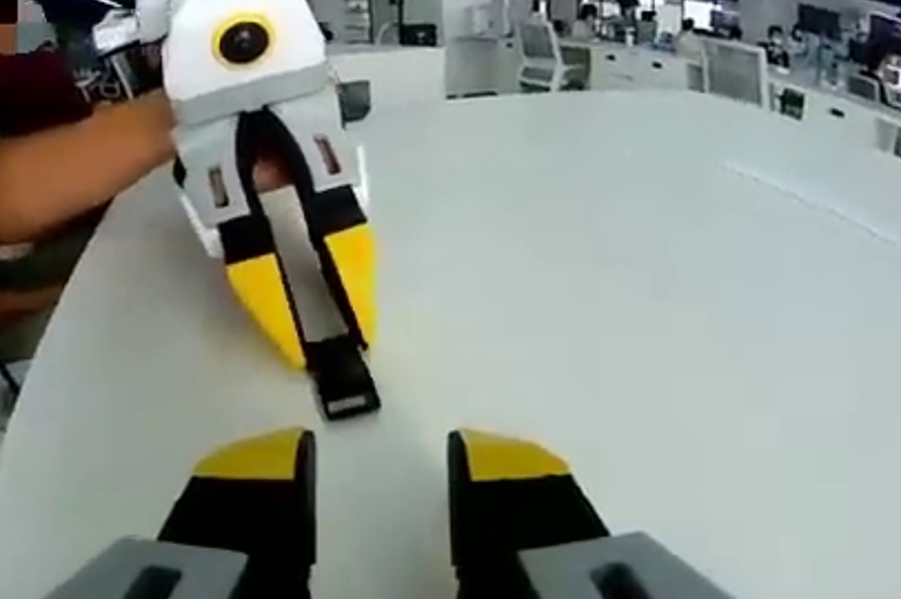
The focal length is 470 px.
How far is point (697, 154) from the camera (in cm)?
42.4
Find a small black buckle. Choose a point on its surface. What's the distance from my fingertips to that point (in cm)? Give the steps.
Where the fingertips would meet: at (425, 426), depth ≈ 12.8 cm
Small black buckle: at (347, 391), depth ≈ 16.1 cm
Forward = object depth − fingertip depth = 16.1 − 12.8 = 3.3 cm
Right of the fingertips ≈ -2.5 cm
Down from the fingertips ≈ 0.1 cm
Distance = √(forward² + right² + down²) = √(3.3² + (-2.5)² + 0.1²) = 4.1 cm
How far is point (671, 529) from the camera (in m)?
0.100
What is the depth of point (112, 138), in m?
0.297
